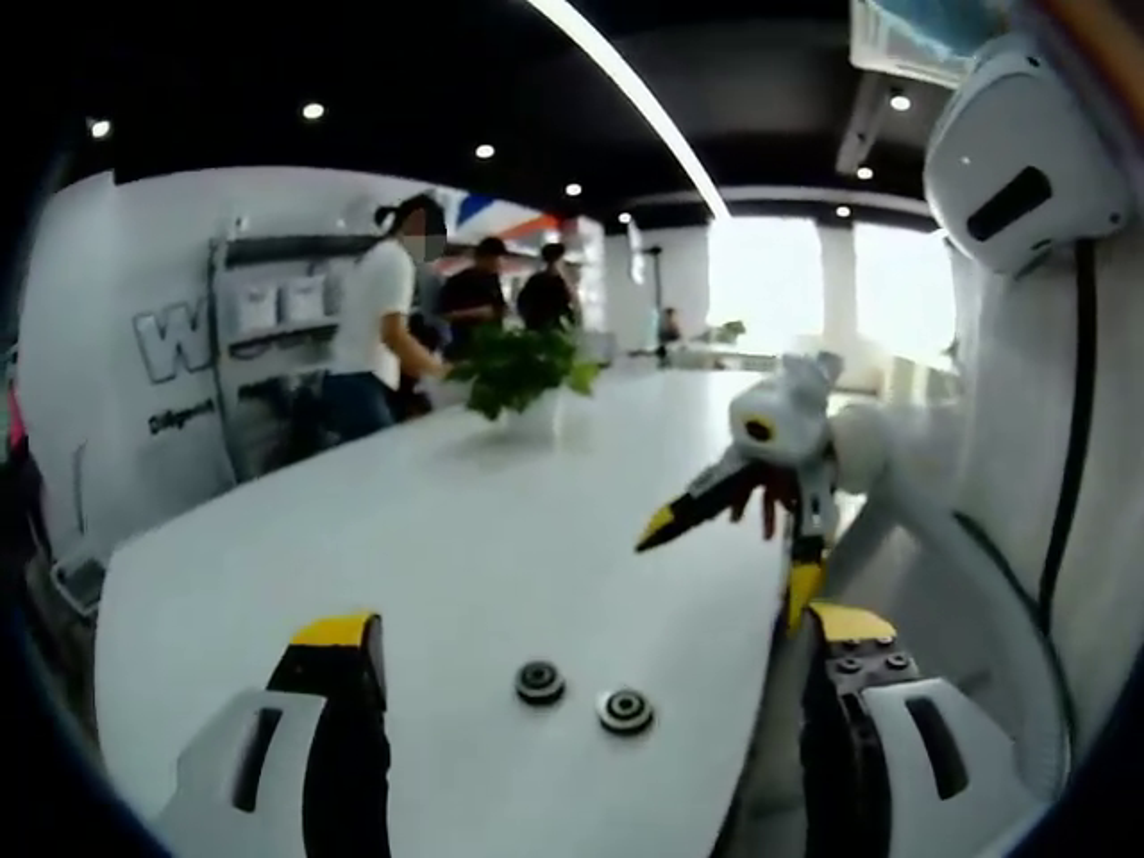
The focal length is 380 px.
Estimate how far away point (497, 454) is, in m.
0.87
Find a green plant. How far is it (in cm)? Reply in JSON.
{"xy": [510, 367], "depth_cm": 84.1}
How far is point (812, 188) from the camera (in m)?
2.97
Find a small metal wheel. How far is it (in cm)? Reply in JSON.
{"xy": [626, 710], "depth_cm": 23.3}
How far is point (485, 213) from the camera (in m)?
3.25
